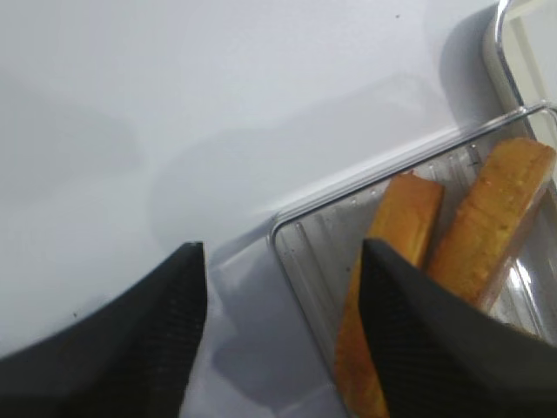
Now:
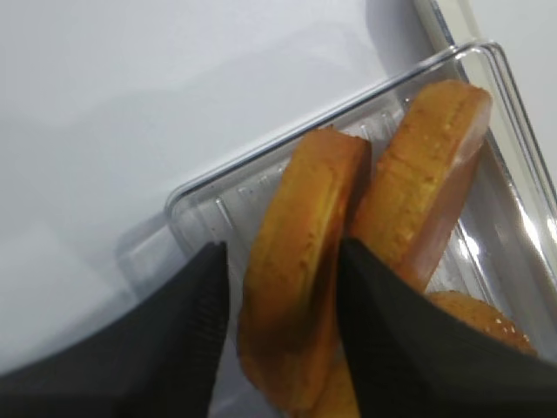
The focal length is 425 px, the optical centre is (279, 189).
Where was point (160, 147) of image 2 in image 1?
[253, 177]
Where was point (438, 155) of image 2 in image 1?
[511, 207]
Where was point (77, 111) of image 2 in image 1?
[188, 143]
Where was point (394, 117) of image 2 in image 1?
[461, 159]
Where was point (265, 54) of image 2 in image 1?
[348, 101]
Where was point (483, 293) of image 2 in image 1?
[536, 328]
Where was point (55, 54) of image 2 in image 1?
[174, 96]
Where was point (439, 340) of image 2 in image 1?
on the gripper
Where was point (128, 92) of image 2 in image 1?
[230, 130]
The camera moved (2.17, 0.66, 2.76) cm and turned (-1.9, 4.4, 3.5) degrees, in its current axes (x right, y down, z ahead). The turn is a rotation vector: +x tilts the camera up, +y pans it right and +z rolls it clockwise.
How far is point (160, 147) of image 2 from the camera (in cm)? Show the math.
Match in image 1: (253, 177)
Lens distortion: small
With the camera's turn undone = (253, 177) rotated by (1.9, -4.4, -3.5) degrees = (219, 165)
Parallax in x = 219 - 160 = 59 px
Pixels from centre = 219 - 279 = -60 px
Depth = (focal length * move right - pixels from centre * move ahead) / parallax = (425 * 2.17 - (-60) * 2.76) / 59 = (922.25 - (-165.6)) / 59 = 1087.85 / 59 = 18.4 cm
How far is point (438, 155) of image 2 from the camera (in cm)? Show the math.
Match in image 1: (511, 207)
Lens distortion: small
With the camera's turn undone = (511, 207) rotated by (1.9, -4.4, -3.5) degrees = (470, 180)
Parallax in x = 470 - 438 = 32 px
Pixels from centre = 470 - 279 = 191 px
Depth = (focal length * move right - pixels from centre * move ahead) / parallax = (425 * 2.17 - 191 * 2.76) / 32 = (922.25 - 527.16) / 32 = 395.09 / 32 = 12.3 cm
